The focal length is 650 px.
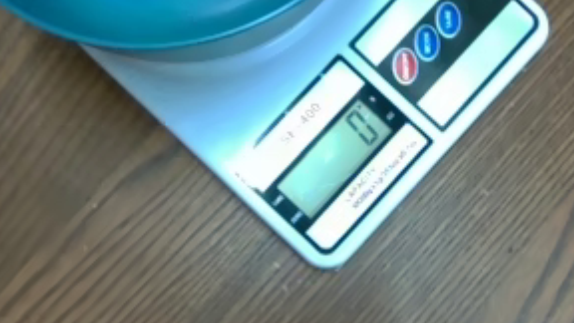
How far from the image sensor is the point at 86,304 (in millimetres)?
289

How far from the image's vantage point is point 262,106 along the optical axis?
0.279 meters

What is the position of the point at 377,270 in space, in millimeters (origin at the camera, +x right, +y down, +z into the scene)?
(40, 48, 285)

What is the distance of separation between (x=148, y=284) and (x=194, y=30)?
0.113 metres

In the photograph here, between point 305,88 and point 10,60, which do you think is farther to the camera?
point 10,60

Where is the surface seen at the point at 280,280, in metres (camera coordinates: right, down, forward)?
(-0.003, 0.052, 0.286)

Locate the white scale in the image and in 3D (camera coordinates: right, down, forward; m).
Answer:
(377,124), at (0.039, -0.016, 0.279)

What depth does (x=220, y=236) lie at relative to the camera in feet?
0.955

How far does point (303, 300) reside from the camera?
284 mm

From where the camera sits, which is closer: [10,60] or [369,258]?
[369,258]

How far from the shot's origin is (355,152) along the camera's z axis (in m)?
0.278

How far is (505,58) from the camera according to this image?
283 millimetres

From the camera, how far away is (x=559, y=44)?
0.978ft

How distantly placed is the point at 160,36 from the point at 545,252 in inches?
7.43

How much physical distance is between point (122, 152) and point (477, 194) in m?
0.163

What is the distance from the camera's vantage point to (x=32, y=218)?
0.298m

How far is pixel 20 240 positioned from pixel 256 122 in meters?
0.122
